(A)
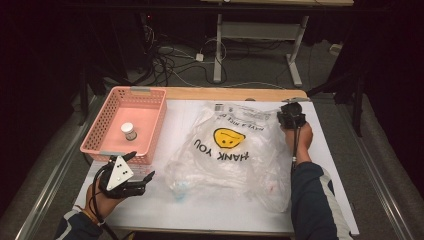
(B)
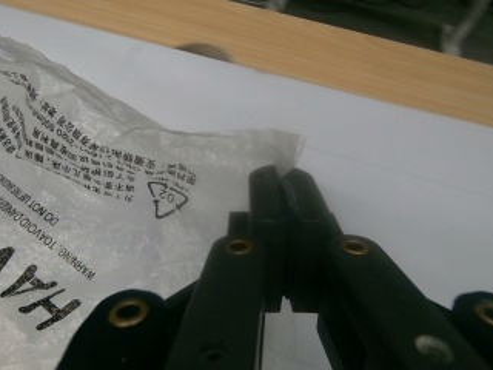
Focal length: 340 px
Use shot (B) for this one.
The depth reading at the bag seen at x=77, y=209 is 13.5 centimeters.
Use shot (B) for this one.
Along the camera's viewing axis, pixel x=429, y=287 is 14.4 centimeters out.
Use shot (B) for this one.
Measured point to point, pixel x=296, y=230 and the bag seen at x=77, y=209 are 9.7 centimeters apart.
